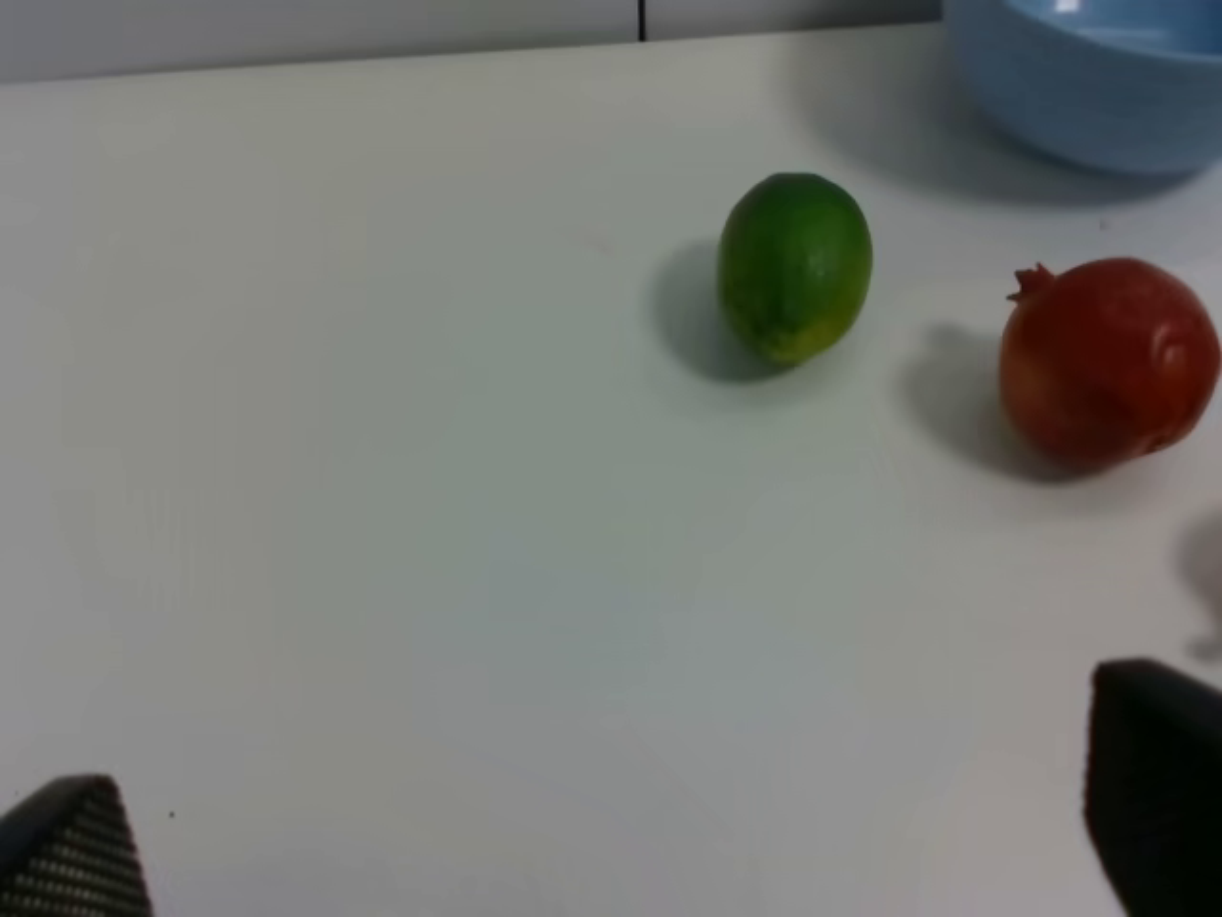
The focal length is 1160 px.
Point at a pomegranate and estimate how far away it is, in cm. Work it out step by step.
Location: (1108, 362)
Edges: (1110, 260), (1110, 467)
Apparent size = 467 − 260 = 207 px
Real size ≈ 7.3 cm
Depth = focal length × real size ÷ apparent size = 1160 × 7.3 ÷ 207 = 40.9 cm
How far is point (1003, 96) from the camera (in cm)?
53.4
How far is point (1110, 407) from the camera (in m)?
0.397
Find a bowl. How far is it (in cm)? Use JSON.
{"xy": [1070, 104], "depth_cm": 50.9}
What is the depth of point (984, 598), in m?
0.408
